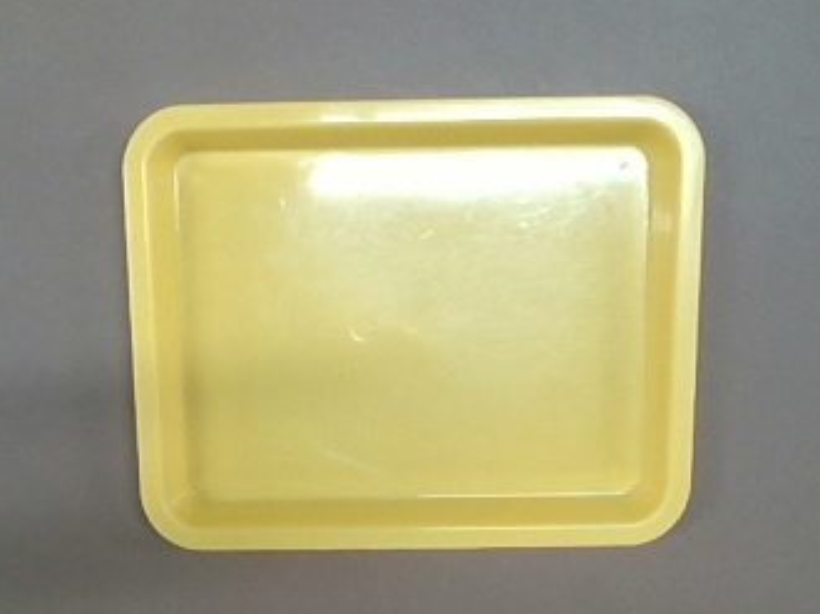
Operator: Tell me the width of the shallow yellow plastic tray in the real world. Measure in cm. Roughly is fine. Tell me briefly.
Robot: Looks like 33 cm.
